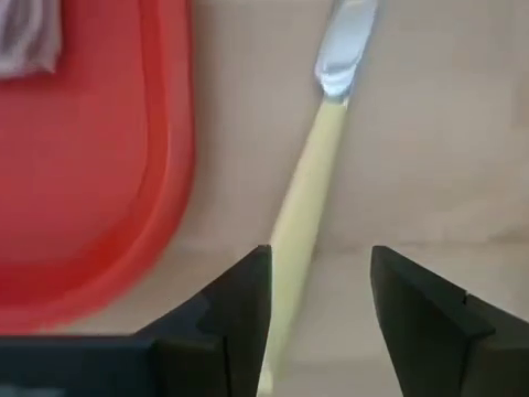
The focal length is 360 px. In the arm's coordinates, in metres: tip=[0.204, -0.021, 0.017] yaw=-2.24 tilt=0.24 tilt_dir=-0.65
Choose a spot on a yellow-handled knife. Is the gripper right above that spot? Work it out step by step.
Yellow-handled knife: at (294, 236)
Spot straight below the gripper: (321, 237)
Gap right in the image ≈ -0.010 m
Gap up in the image ≈ 0.001 m
Image right, in the arm's axes = (cos(yaw), sin(yaw)) = (cos(-2.24), sin(-2.24)) = (-0.620, -0.784)
Image up, in the arm's axes = (-sin(yaw), cos(yaw)) = (0.784, -0.620)
Move = gap right × image right + gap up × image up = -0.010 × (-0.620, -0.784) + 0.001 × (0.784, -0.620) = (0.007, 0.007) m
Goal = tip + move = (0.204, -0.021) + (0.007, 0.007) = (0.211, -0.014) m
Length of the move = √(0.007² + 0.007²) = 0.010 m
Lined up (within 0.02 m)? 0.010 < 0.02, so yes
